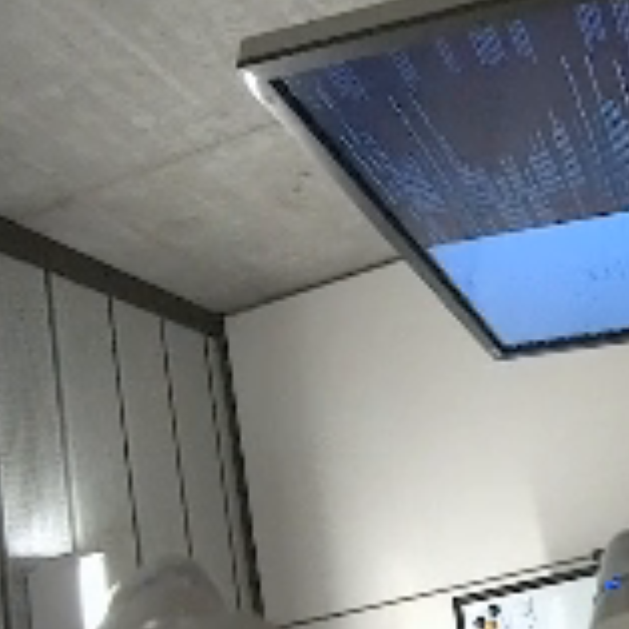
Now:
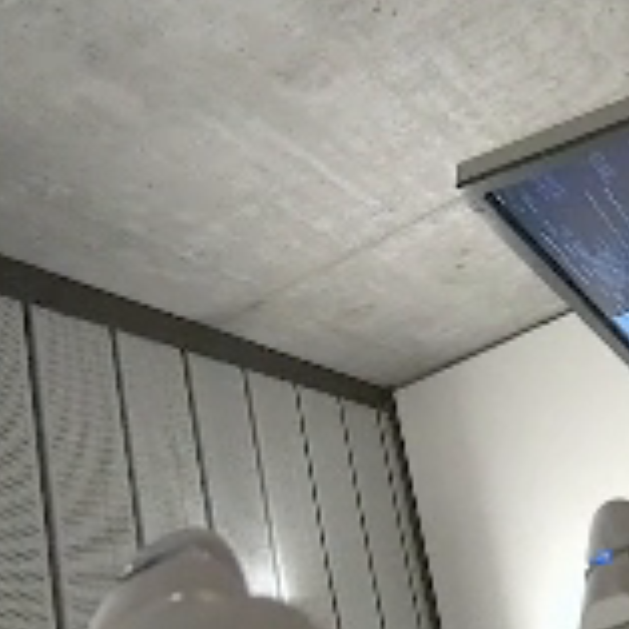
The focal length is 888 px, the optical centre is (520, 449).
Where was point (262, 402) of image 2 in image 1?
[68, 313]
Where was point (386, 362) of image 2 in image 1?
[216, 285]
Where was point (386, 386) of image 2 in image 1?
[216, 312]
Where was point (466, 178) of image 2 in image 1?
[252, 56]
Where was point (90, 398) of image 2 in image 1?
out of view
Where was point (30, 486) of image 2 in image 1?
out of view
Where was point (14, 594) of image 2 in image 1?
out of view
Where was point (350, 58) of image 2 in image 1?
out of view
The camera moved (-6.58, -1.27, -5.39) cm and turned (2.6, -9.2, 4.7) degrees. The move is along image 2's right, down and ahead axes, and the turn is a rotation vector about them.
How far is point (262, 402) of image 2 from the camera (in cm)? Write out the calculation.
In image 1: (68, 313)
Lens distortion: small, but non-square pixels can throw off triangulation
Estimated depth ~ 221.3 cm
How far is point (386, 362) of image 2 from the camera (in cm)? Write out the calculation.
In image 1: (216, 285)
Lens distortion: small, but non-square pixels can throw off triangulation
Estimated depth ~ 255.7 cm
